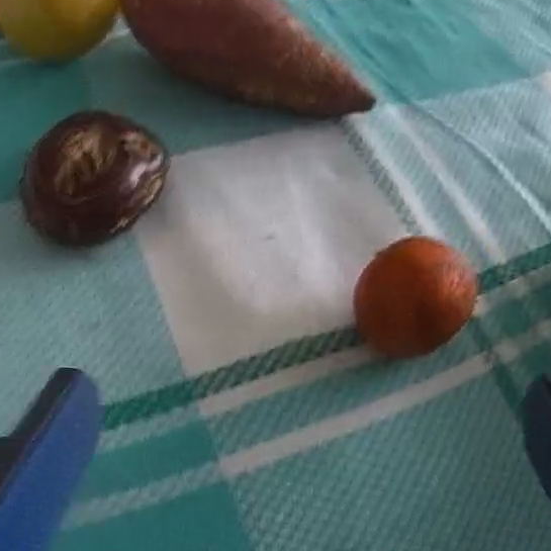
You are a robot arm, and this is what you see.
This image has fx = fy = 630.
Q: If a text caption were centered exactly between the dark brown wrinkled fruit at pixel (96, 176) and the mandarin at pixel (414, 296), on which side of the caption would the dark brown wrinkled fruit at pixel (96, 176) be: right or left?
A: left
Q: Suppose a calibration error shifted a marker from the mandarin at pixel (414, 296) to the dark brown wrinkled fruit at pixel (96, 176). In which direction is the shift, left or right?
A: left
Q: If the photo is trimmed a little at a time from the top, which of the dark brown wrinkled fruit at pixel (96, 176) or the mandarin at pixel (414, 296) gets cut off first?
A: the dark brown wrinkled fruit
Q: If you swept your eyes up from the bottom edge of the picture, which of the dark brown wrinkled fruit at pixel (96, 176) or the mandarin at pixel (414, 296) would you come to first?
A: the mandarin
